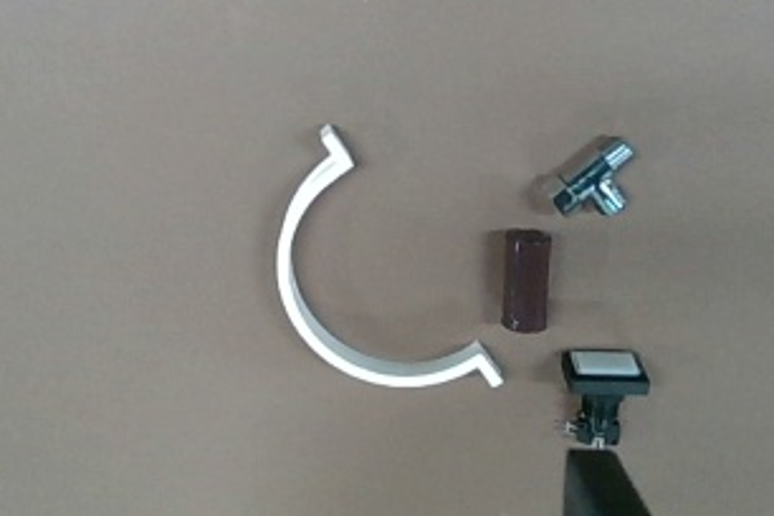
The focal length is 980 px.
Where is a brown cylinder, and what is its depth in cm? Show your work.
Pixel: (527, 249)
Edge pixels: (524, 332), (528, 231)
Size in the image = √((528 − 524)² + (332 − 231)²) = 101 px
True size ≈ 6.5 cm
Distance = focal length × true size / size in the image = 980 × 6.5 / 101 = 63.1 cm
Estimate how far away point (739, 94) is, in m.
0.62
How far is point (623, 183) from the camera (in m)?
0.63
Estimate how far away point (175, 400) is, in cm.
66.4
